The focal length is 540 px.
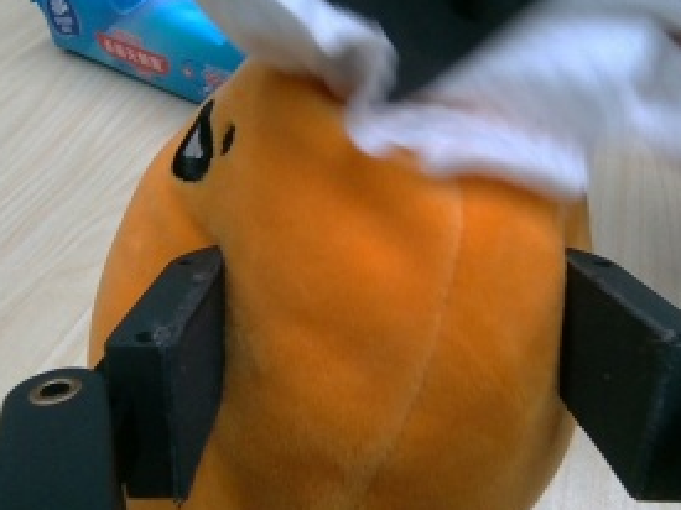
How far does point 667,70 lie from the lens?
3.51 inches

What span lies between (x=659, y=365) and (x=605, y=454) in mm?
19

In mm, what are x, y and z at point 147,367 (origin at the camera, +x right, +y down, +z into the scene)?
(-23, 13, 64)

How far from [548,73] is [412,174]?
2.6 cm

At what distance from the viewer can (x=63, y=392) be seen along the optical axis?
6.4 centimetres

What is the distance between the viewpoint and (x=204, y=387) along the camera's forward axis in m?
0.076

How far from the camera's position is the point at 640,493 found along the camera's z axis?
72 millimetres

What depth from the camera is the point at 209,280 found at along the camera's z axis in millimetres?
79

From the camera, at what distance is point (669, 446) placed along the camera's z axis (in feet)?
0.229

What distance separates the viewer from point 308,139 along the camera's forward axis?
0.088 meters

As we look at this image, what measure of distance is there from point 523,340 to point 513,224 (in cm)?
2.1

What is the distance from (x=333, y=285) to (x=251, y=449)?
2.8cm

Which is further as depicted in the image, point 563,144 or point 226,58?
point 226,58

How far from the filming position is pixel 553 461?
9.6 cm

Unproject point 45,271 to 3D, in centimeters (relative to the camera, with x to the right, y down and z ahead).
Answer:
(-12.5, 0.7, 22.7)

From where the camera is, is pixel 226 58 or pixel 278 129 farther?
pixel 226 58

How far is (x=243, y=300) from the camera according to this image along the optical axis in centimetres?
8.2

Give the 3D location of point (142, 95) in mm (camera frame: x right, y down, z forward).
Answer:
(-116, -94, 314)

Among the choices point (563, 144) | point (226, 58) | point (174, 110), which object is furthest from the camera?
point (174, 110)

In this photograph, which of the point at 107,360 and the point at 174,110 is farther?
the point at 174,110

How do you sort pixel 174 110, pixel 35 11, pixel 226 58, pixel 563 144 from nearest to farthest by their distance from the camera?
1. pixel 563 144
2. pixel 226 58
3. pixel 174 110
4. pixel 35 11

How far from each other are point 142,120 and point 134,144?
2.3 centimetres

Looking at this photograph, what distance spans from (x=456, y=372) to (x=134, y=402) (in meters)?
0.042
